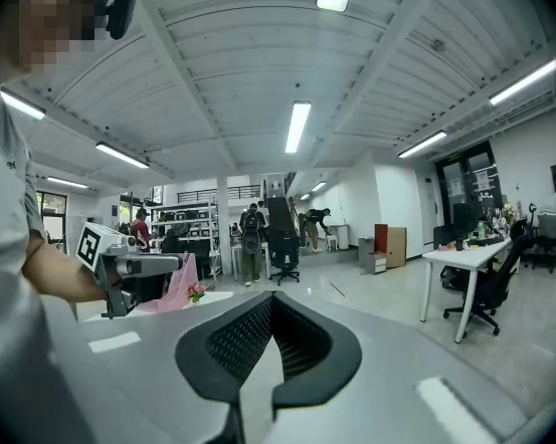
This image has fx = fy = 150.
How long would a straight line from the surface at [395, 299] to the surface at [193, 194] be?

6.21m.

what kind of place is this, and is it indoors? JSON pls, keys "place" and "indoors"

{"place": "open office or lab workspace", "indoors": true}

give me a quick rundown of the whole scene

Wide-angle view past a pair of dark gripper jaws into a big open workspace. Someone in a light T-shirt is close by on the left next to a grey device with a square black-and-white marker, and a few other people are further back near shelving. There's a white desk with an office chair on the right.

quick check: the organizer at pixel [176, 293] or the surface at [193, 194] closer to cam?

The organizer at pixel [176, 293].

Along the viewing direction, how far away is the surface at [282, 161]?

3.85m.

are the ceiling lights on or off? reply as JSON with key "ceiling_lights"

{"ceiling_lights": "on"}

Find the distance between the organizer at pixel [176, 293] and the surface at [380, 248].

3.68m.

